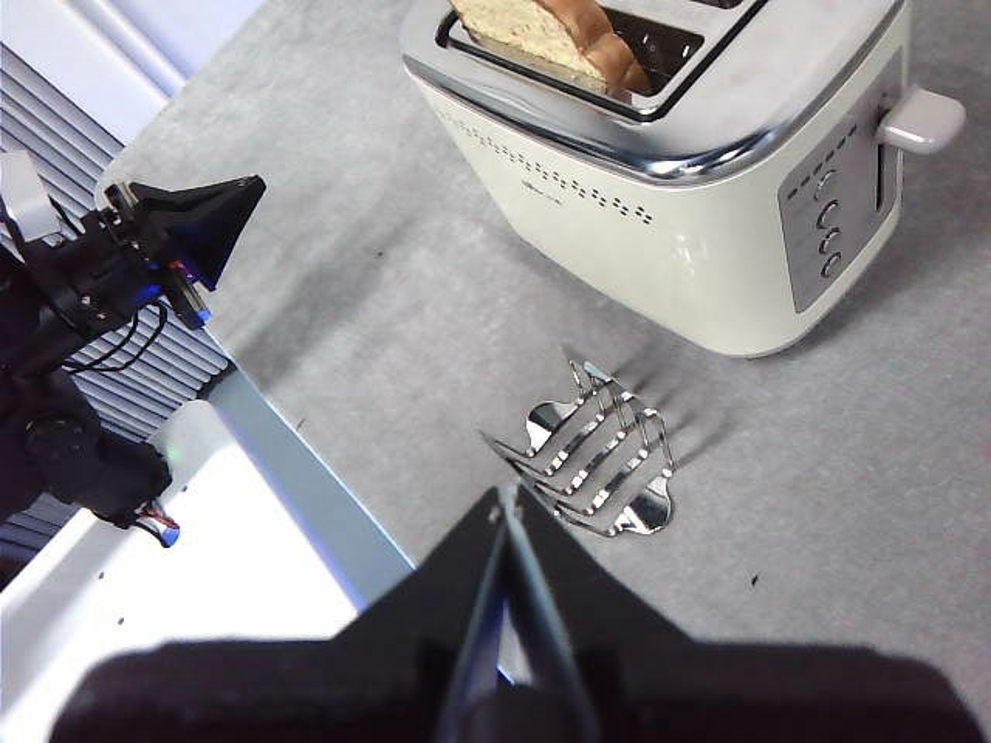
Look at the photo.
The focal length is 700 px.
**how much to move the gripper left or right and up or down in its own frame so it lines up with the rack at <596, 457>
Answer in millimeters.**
54 millimeters to the right and 133 millimeters down

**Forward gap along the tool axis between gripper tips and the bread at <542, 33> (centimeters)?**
24.9 centimeters

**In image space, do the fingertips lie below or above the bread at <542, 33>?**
Below

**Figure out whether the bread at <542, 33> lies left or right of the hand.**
Right

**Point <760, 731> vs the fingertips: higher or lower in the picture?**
Lower

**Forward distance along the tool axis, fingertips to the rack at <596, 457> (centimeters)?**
27.5 centimeters

